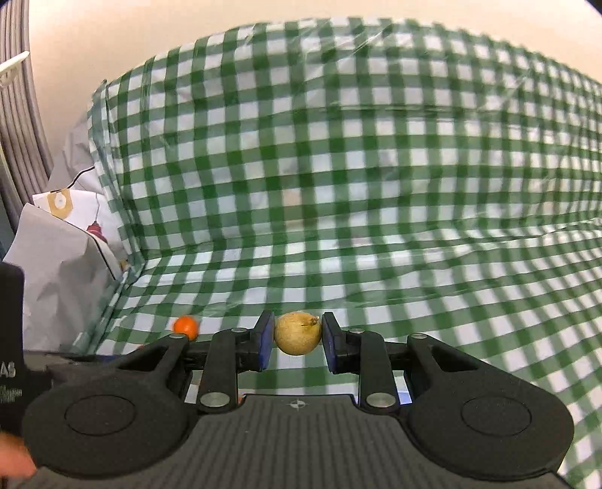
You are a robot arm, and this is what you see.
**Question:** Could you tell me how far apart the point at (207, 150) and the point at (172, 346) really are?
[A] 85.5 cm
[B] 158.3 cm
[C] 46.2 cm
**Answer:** C

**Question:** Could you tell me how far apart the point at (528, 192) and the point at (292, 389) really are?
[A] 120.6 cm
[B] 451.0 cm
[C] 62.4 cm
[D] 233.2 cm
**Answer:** C

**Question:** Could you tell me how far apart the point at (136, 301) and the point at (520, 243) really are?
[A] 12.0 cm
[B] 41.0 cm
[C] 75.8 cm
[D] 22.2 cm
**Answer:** C

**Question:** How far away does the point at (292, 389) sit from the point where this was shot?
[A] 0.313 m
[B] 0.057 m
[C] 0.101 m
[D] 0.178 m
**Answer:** A

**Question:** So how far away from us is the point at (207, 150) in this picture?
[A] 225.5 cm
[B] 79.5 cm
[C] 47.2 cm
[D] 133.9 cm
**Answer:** C

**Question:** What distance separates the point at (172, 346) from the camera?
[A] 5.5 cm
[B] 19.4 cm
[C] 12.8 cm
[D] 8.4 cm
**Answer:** D

